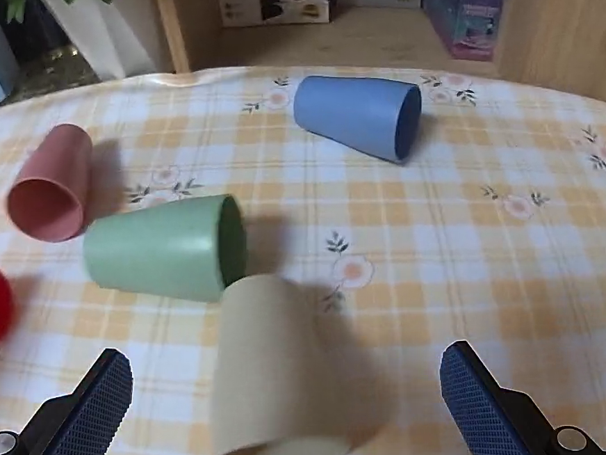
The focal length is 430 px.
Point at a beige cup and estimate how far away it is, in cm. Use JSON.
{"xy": [279, 409], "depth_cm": 18.8}
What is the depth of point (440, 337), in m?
0.274
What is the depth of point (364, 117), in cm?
34.3
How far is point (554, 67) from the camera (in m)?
0.420
